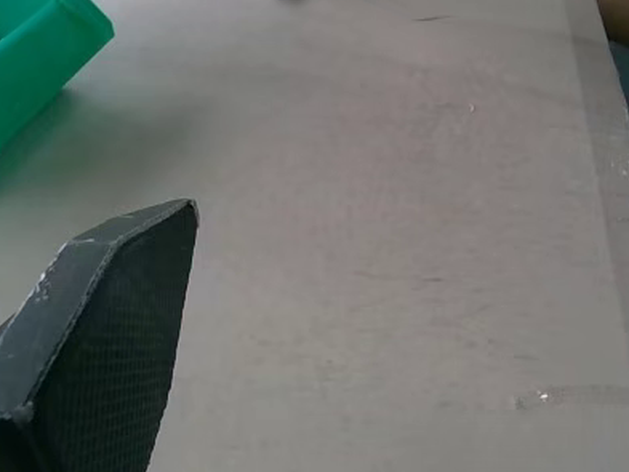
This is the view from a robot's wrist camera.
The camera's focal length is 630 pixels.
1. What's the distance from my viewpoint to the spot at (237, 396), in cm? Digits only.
18.4
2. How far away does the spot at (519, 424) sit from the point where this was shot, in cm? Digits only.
17.6
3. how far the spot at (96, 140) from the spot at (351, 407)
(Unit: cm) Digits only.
16.8
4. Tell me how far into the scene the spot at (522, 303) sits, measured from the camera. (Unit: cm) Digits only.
20.8
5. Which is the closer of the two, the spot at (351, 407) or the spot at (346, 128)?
spot at (351, 407)
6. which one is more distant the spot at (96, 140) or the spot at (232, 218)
spot at (96, 140)
